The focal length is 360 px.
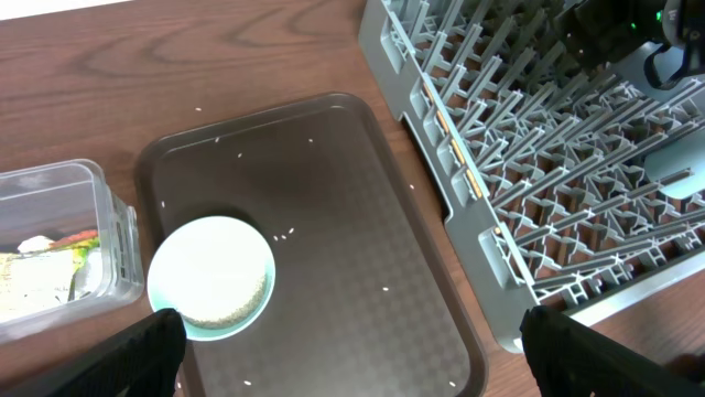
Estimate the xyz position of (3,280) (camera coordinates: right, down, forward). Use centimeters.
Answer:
(-32.7, 7.6, 33.0)

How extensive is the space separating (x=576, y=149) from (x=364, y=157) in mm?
310

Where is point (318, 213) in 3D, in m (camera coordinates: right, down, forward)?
(-0.044, 0.017, 0.433)

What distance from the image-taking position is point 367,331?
0.393 meters

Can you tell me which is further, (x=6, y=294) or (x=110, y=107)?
(x=110, y=107)

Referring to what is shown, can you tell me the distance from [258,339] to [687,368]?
516mm

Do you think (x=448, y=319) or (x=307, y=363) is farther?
(x=448, y=319)

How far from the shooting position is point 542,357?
0.288 ft

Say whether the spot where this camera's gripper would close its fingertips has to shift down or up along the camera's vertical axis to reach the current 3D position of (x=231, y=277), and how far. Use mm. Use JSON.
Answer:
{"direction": "down", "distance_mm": 50}

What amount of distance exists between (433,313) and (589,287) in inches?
8.04

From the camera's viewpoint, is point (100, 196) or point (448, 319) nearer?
point (100, 196)

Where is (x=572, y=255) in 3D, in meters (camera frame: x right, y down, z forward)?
(0.272, 0.071, 0.446)

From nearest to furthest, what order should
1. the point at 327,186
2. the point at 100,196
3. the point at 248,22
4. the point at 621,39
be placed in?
1. the point at 621,39
2. the point at 100,196
3. the point at 327,186
4. the point at 248,22

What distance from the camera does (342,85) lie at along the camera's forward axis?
19.94 inches

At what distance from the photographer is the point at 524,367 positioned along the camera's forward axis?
0.406 meters

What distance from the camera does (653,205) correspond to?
48.9 cm

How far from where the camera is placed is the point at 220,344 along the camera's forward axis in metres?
0.370

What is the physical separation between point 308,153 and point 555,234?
0.334 metres

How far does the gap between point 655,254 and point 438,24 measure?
43.9cm

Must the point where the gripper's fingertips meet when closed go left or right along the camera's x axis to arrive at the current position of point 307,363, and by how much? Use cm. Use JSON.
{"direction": "left", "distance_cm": 4.9}

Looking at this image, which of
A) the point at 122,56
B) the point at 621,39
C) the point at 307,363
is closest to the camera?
the point at 621,39

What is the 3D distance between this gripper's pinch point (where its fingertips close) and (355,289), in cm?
32.0

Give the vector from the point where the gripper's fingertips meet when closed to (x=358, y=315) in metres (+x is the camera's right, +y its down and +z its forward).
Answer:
(0.005, 0.096, 0.302)

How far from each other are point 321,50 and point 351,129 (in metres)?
0.140

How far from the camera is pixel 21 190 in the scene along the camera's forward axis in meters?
0.327

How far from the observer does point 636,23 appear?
0.946ft

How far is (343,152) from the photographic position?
467 mm
